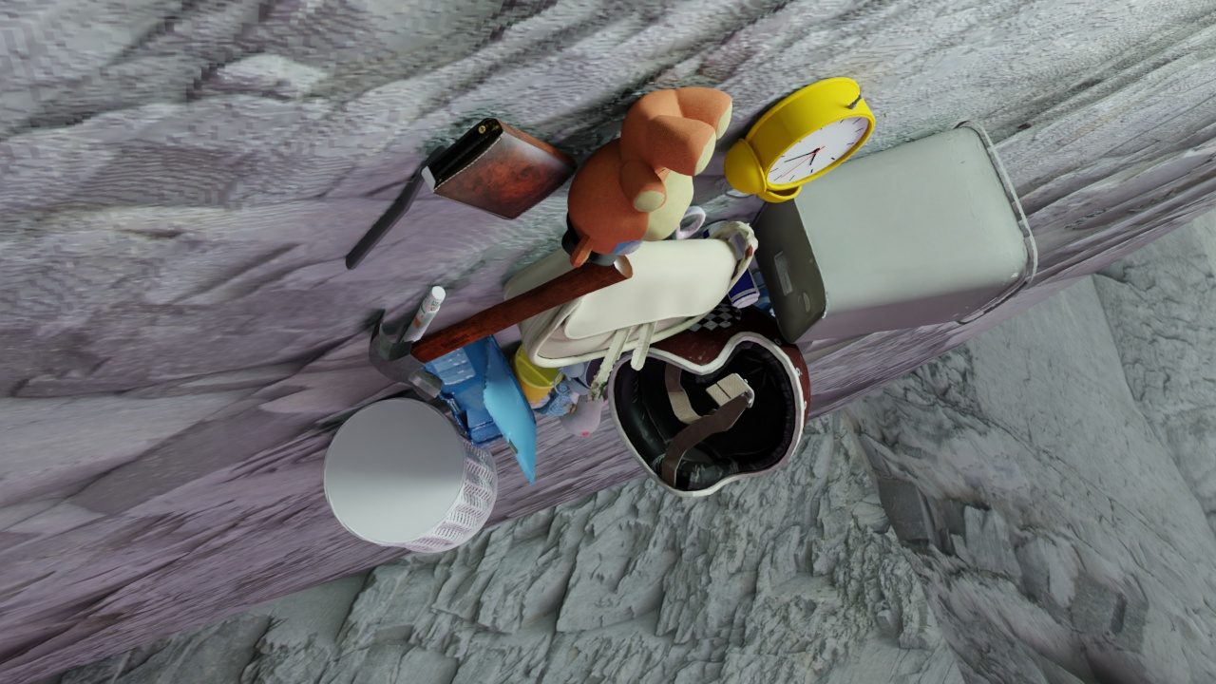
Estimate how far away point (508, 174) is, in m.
0.63
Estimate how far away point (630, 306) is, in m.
0.82
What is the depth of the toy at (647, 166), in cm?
67.1
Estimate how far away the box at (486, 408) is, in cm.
102.3
